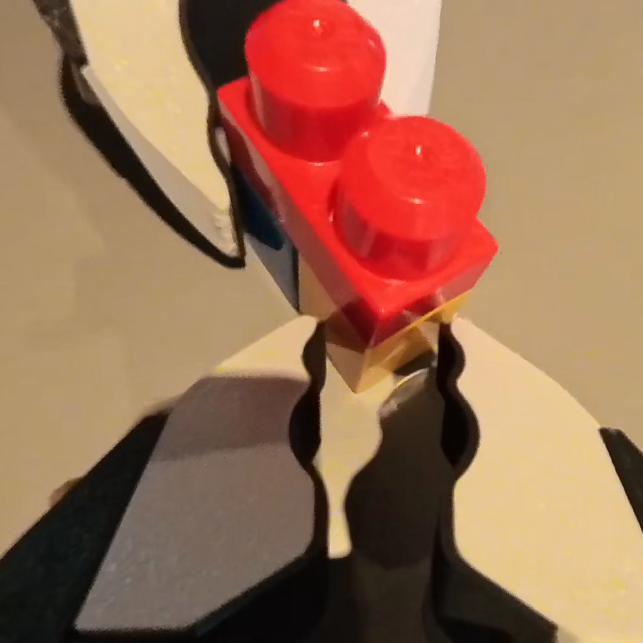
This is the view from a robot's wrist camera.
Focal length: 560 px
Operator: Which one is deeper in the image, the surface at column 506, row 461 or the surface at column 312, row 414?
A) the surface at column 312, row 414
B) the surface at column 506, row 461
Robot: A) the surface at column 312, row 414
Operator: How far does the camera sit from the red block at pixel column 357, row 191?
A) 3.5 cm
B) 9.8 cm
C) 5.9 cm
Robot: B) 9.8 cm
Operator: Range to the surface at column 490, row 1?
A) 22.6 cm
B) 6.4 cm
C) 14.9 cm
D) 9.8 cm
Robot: A) 22.6 cm
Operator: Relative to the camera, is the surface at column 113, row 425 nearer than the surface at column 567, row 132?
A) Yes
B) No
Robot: A) Yes
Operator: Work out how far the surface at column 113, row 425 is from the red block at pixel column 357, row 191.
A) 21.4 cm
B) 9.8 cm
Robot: B) 9.8 cm
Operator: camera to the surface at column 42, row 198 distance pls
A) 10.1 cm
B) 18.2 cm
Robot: B) 18.2 cm
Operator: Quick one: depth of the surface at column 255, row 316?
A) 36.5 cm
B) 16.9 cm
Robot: B) 16.9 cm
